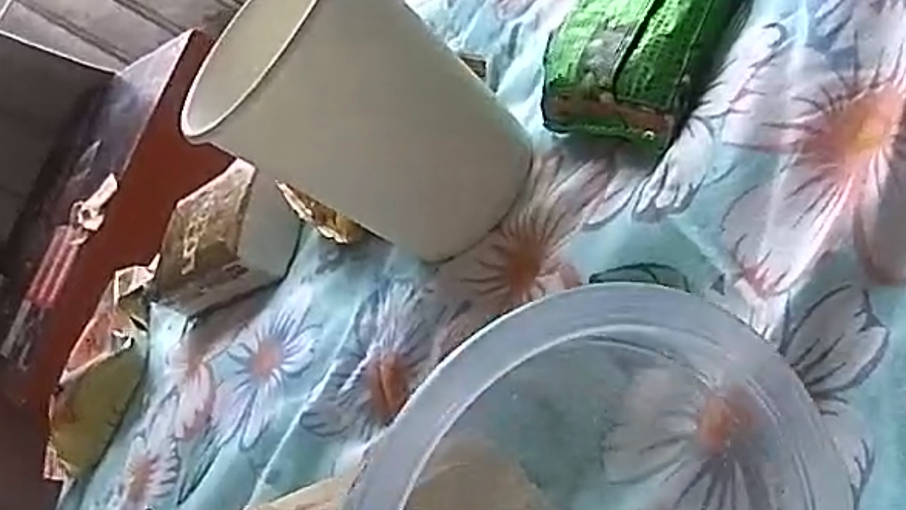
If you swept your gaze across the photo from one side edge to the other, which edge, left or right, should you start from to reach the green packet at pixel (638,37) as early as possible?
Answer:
Right.
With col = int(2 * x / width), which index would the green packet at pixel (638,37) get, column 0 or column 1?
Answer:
Column 1.
